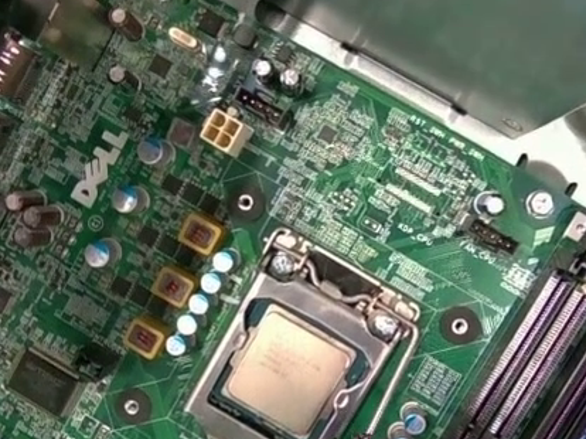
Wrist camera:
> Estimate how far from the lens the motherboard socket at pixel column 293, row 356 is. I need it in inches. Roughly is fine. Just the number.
7
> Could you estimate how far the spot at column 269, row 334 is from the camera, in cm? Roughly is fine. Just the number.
17
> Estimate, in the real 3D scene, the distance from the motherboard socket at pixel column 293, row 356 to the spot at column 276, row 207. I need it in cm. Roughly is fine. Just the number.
5
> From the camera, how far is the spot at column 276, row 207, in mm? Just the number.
174
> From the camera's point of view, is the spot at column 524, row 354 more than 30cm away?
nope
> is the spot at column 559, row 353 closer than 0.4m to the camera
yep
